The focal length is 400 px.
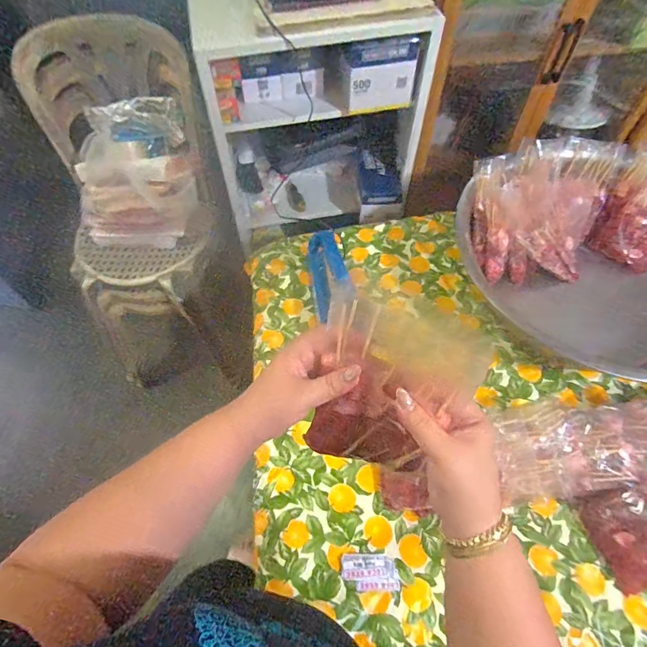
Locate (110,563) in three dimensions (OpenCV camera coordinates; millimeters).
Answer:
(-173, 194, 329)

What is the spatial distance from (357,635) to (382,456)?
368 mm

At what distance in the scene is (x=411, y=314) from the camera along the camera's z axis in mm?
888

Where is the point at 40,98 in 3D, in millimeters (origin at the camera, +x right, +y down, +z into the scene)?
(-699, -557, 1001)

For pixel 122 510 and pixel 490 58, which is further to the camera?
pixel 490 58

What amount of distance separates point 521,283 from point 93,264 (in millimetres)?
1090

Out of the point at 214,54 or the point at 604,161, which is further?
the point at 604,161

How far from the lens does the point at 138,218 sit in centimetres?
103.9

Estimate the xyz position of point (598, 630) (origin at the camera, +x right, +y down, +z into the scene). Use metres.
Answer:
(0.403, 0.451, 0.594)

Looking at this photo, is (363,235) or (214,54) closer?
(214,54)

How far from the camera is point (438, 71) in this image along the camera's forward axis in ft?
2.91

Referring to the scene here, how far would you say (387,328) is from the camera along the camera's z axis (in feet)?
2.89

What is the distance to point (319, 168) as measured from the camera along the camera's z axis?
1.25 metres

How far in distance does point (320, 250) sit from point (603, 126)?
83.8cm

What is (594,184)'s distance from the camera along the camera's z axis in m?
0.95

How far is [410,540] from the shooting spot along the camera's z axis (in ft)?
2.17

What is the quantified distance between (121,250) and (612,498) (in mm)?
1202

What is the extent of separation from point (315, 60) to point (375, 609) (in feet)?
3.44

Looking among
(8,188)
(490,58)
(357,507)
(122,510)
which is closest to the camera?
(122,510)

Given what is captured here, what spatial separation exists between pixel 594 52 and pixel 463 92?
292 millimetres

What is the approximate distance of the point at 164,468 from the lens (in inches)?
14.30

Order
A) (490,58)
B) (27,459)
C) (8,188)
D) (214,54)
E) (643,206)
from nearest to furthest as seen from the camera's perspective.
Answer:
(214,54) < (643,206) < (490,58) < (27,459) < (8,188)

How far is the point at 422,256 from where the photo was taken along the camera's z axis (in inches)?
38.63
